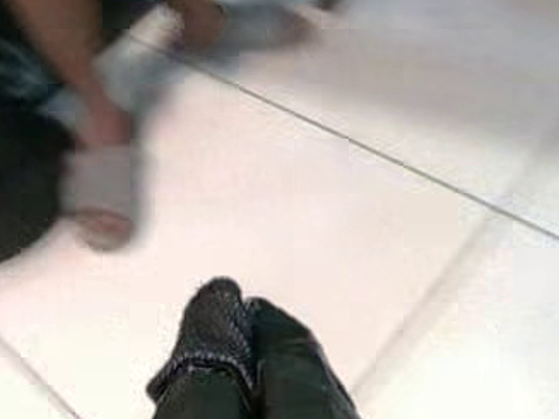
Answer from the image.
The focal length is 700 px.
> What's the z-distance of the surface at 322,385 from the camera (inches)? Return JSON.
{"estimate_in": 3.2}
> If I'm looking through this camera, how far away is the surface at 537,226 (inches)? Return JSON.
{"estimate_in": 35.3}
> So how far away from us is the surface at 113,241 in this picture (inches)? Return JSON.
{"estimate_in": 38.0}
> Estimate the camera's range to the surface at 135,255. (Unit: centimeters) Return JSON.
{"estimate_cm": 94.8}
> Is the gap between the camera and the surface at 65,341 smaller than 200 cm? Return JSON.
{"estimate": true}
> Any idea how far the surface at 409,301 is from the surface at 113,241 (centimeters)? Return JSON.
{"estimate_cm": 40.5}
